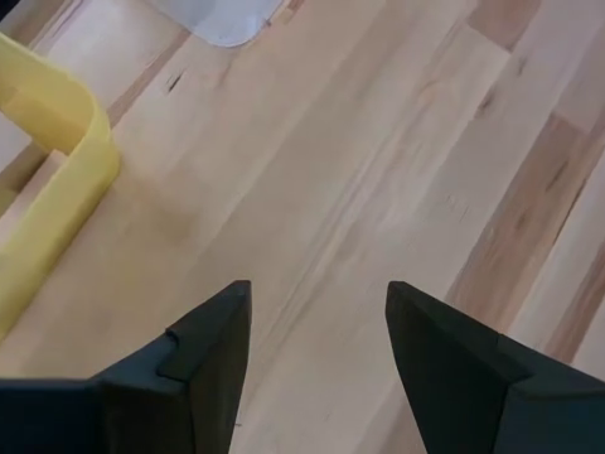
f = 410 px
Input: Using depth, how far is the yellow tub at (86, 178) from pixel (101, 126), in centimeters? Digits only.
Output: 3.1
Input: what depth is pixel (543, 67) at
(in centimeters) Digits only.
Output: 28.6
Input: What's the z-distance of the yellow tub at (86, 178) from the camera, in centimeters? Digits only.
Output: 19.6
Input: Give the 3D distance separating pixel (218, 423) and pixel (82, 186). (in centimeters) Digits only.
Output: 16.4
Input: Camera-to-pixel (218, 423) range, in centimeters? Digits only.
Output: 7.4
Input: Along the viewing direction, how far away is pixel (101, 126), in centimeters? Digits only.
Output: 18.0
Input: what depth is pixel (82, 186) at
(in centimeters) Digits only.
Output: 19.6
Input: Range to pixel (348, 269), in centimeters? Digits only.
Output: 24.3
